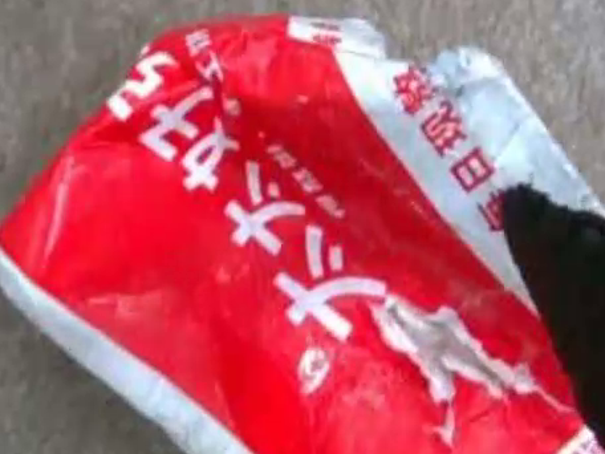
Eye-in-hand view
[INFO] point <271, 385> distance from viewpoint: 157 mm
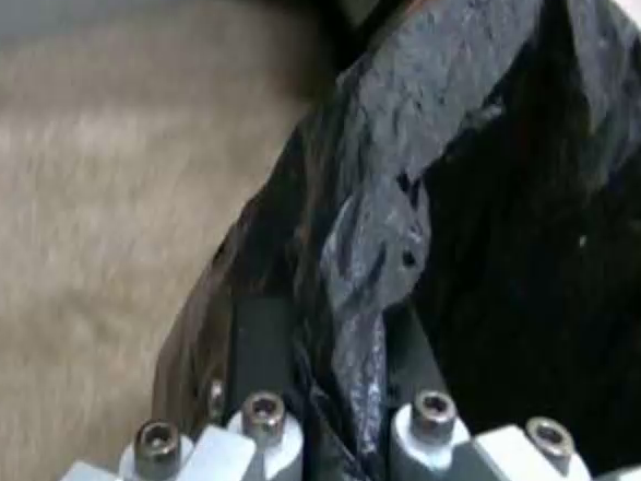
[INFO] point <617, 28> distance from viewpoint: 175 mm
